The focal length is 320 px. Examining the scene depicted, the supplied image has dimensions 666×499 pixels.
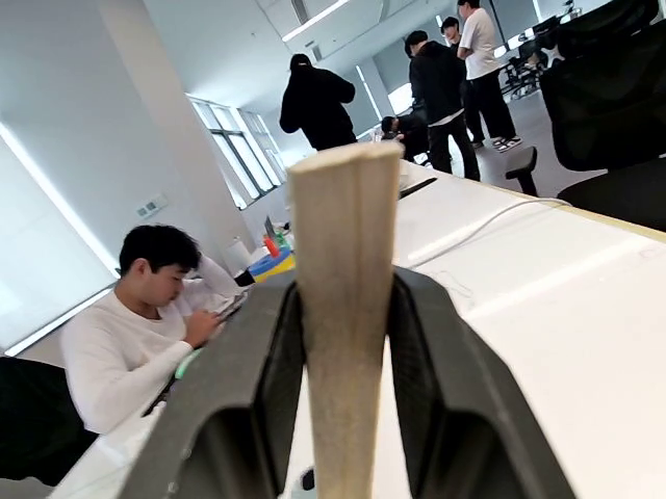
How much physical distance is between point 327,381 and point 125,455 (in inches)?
30.95

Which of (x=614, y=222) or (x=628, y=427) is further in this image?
(x=614, y=222)

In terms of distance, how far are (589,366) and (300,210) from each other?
15.08 inches

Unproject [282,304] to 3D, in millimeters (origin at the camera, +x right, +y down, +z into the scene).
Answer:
(-13, 9, 74)

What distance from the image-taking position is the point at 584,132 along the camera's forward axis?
1173 millimetres

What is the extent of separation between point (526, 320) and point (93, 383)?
968 mm

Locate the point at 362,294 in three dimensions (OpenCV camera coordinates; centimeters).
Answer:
(0.6, 0.8, 7.9)

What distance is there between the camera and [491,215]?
74.6 centimetres

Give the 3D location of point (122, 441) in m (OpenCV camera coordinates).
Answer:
(-0.477, 0.392, 0.696)

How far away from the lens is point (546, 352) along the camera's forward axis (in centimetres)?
36.1

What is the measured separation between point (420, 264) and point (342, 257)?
670 mm

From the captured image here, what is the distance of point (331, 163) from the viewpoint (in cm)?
6.7

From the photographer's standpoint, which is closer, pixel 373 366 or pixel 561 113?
pixel 373 366

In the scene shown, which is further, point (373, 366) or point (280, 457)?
point (373, 366)

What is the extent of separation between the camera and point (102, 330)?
2.964 feet

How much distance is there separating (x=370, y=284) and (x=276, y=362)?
0.097ft

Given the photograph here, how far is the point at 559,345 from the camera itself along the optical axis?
1.186 ft

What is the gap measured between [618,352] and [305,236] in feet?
1.29

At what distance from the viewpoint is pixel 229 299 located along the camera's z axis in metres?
1.25

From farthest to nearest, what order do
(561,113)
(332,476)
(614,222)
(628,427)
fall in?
(561,113)
(614,222)
(628,427)
(332,476)

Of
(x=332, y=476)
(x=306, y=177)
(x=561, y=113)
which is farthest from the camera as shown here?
(x=561, y=113)

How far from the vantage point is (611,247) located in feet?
1.49

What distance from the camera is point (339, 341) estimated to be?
0.09m
